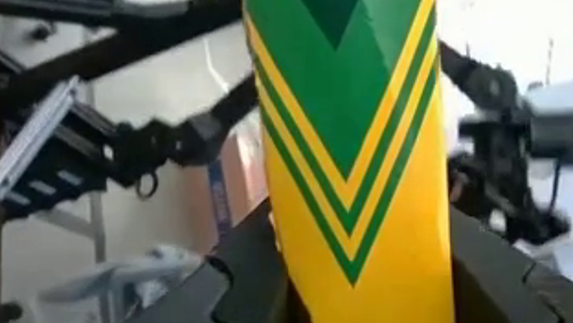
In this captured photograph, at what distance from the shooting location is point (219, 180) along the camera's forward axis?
3.042m

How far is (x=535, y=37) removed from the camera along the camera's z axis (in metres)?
3.545

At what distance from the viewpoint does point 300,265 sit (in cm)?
7.6

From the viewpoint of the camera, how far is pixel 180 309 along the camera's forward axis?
64mm

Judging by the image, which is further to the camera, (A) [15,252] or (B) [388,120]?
(A) [15,252]

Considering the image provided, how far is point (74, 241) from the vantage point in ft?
7.015

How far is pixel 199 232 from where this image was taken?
9.960 ft

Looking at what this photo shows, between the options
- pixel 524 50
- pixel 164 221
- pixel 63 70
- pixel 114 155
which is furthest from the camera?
pixel 524 50

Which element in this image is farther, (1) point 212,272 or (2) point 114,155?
(2) point 114,155

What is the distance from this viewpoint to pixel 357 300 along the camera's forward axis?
0.248ft

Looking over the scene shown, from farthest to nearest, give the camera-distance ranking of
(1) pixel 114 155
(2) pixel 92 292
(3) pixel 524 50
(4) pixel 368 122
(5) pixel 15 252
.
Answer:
1. (3) pixel 524 50
2. (5) pixel 15 252
3. (2) pixel 92 292
4. (1) pixel 114 155
5. (4) pixel 368 122

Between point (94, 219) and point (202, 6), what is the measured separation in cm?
185.8

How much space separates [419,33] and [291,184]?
0.024m

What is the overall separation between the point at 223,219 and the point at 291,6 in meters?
2.886

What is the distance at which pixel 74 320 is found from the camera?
160.1cm

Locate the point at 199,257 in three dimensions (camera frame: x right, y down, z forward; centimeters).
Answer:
(-21.4, 23.5, 150.3)

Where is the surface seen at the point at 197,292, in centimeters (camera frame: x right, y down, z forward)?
(-1.0, 1.4, 6.8)

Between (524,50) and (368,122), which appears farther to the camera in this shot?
(524,50)

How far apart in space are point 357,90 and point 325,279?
24 millimetres

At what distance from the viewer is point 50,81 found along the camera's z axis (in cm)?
66.2

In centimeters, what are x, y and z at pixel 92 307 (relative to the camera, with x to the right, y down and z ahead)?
(-49.3, 36.9, 157.0)
